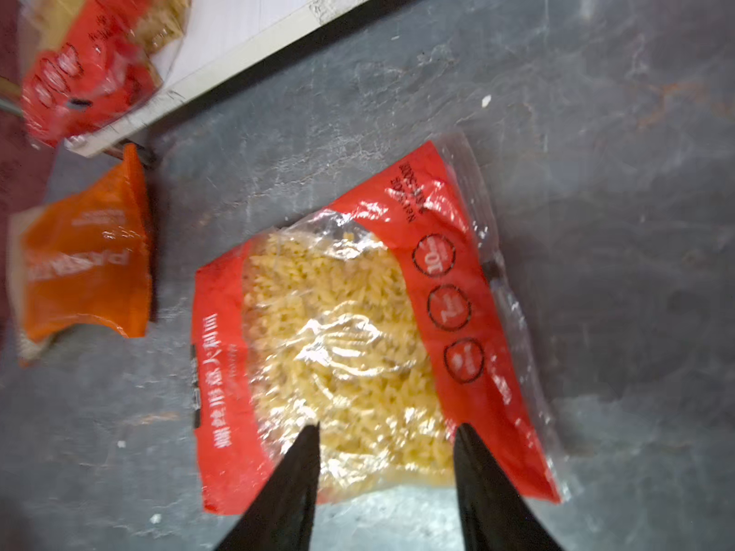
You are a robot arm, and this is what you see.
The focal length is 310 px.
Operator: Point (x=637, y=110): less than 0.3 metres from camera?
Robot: Yes
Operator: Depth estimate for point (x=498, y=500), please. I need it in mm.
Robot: About 66 millimetres
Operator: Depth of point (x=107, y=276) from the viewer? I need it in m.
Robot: About 0.306 metres
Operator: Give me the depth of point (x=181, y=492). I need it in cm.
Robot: About 26.5 centimetres
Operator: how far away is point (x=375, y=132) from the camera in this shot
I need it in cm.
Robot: About 23.4 centimetres
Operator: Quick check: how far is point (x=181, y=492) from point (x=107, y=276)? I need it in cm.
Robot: About 19.5 centimetres
